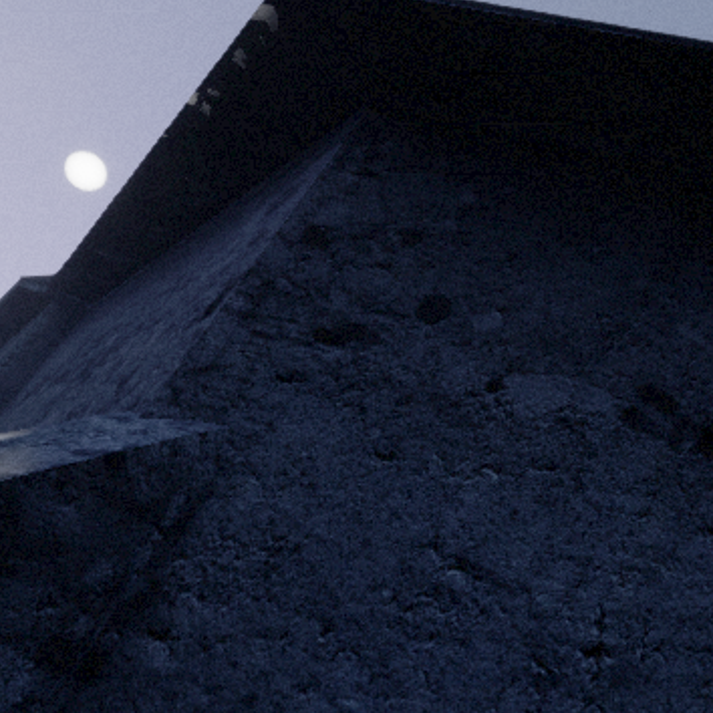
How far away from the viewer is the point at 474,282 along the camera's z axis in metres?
2.90

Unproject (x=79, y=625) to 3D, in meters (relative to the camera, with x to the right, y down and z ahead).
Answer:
(-0.88, 0.88, 2.14)

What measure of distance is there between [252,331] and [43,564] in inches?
50.2

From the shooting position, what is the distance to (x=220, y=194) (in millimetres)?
5222

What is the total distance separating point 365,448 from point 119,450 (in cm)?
86

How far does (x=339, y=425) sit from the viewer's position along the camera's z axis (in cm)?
260

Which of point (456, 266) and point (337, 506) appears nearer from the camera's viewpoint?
point (337, 506)

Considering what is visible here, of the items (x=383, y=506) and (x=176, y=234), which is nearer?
(x=383, y=506)

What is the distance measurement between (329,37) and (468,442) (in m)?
2.25

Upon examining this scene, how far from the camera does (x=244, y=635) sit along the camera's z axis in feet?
7.18

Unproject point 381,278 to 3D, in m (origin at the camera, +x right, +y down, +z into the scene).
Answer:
(0.13, -0.34, 3.01)

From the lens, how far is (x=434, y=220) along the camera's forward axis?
316cm

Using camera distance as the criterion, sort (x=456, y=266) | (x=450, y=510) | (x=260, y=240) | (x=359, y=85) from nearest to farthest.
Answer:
(x=450, y=510) < (x=456, y=266) < (x=260, y=240) < (x=359, y=85)

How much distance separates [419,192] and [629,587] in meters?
2.12

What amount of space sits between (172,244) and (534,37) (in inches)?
168

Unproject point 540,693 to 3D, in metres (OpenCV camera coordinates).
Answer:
(0.58, 1.07, 1.89)

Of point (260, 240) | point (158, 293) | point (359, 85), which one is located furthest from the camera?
point (158, 293)

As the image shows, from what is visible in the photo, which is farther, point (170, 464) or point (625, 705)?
point (170, 464)

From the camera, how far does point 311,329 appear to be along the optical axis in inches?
115

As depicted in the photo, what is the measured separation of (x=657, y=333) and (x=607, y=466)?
2.19ft

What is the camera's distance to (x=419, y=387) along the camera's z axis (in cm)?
263

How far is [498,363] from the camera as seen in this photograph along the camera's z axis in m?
2.63

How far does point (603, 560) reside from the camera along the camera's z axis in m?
2.09
